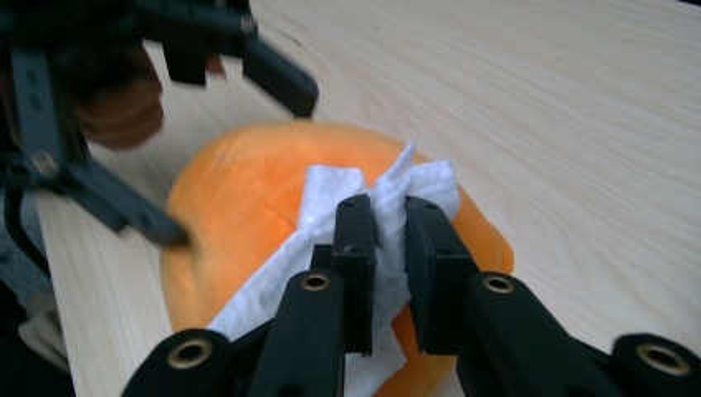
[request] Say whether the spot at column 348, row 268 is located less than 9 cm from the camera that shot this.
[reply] yes
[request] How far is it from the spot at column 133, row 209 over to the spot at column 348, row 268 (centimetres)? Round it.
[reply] It's about 9 cm.
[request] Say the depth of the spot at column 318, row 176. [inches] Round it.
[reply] Approximately 4 in.
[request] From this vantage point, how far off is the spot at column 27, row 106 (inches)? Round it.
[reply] Estimated at 5 in.
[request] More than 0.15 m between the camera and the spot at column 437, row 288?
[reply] no
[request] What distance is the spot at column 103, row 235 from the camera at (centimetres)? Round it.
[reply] About 23 cm.
